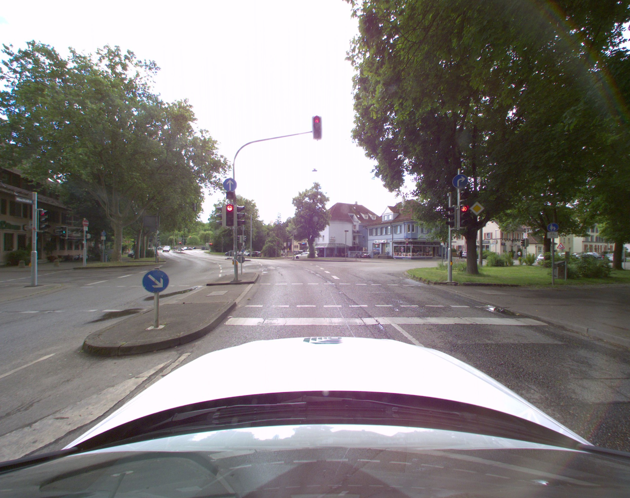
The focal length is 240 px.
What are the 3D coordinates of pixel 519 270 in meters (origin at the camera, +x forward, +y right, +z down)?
(19.39, 16.48, 1.88)

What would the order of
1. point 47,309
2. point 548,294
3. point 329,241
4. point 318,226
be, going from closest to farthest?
point 47,309
point 548,294
point 318,226
point 329,241

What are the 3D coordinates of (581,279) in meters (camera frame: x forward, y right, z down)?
(12.48, 13.85, 1.68)

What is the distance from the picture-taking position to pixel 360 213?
63241 mm

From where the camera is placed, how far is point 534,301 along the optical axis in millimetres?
6969

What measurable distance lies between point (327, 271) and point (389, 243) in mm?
34988

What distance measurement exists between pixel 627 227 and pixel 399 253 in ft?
97.6

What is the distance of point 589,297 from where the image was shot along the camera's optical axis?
7887 millimetres

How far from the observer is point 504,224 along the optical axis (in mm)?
22616

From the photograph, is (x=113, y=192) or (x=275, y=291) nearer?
(x=275, y=291)

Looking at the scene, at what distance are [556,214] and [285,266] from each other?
25.6 m

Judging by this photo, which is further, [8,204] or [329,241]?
[329,241]

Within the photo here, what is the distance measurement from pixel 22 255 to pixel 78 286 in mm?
19545

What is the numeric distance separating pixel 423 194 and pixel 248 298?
14.2 meters

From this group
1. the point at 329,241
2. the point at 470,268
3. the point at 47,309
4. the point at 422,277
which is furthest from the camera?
the point at 329,241

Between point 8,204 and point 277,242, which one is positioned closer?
point 8,204

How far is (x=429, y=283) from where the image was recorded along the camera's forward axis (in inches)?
427

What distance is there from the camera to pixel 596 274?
14.3 metres

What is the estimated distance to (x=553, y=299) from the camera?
7.46 metres

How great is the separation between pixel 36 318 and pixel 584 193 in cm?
2791

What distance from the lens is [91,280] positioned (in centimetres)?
1288

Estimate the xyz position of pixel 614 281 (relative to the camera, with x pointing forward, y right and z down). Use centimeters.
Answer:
(1233, 1545, 177)

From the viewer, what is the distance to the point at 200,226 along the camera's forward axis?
5353 centimetres
